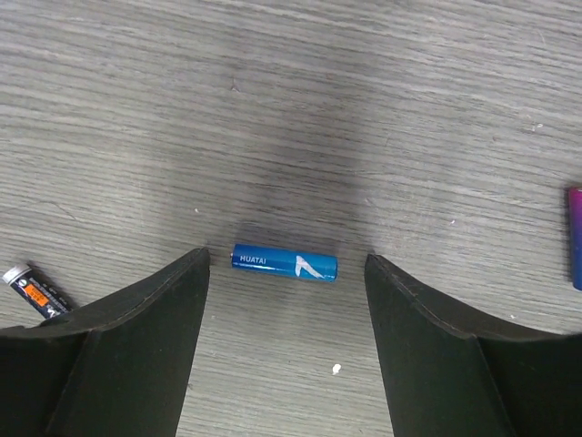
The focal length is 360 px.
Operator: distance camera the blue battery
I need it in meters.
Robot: 0.14 metres
